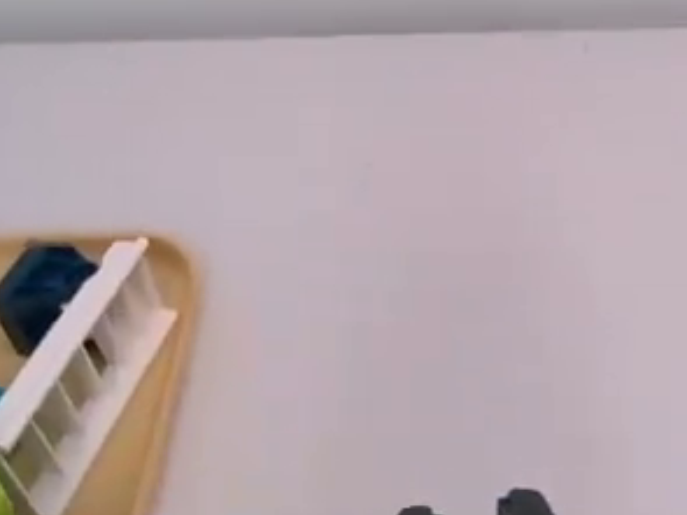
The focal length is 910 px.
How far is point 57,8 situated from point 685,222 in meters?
0.397

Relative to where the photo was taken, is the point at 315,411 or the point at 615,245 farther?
the point at 615,245

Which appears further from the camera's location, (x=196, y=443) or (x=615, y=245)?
(x=615, y=245)

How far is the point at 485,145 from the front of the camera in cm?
45.1

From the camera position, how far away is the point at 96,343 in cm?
34.4

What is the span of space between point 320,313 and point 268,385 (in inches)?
1.57

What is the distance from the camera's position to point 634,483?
30.4cm

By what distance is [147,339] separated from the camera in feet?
1.190

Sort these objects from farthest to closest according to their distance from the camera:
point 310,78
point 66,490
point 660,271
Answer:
point 310,78
point 660,271
point 66,490

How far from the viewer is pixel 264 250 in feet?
1.340

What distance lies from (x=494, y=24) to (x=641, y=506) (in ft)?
1.140

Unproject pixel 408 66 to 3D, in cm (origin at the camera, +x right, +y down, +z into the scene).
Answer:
(3.7, -10.8, 51.2)

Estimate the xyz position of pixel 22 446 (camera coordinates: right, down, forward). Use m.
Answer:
(-0.101, 0.060, 0.308)

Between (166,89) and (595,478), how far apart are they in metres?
0.321

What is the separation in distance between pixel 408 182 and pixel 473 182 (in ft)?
0.102

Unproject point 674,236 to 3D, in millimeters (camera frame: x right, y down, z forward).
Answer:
(147, -9, 390)

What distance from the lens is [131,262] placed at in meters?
0.350

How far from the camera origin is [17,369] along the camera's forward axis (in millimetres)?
370

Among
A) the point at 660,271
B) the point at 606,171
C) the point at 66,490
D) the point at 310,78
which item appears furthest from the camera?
the point at 310,78

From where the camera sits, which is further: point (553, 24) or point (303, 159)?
point (553, 24)

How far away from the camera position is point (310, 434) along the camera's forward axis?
33.4 cm

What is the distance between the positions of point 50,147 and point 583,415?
0.990 feet

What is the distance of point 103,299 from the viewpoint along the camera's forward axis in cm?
33.7
